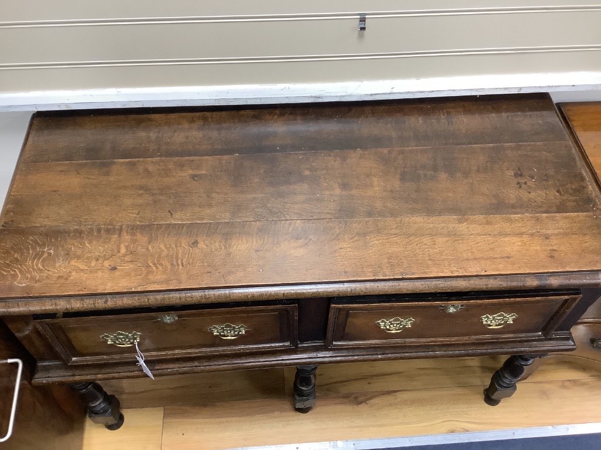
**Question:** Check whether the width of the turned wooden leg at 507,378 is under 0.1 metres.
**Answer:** Yes

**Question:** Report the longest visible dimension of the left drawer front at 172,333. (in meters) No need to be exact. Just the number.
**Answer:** 0.5

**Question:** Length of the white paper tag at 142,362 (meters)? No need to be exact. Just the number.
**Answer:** 0.1

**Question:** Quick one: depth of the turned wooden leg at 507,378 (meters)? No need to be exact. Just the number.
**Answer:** 1.9

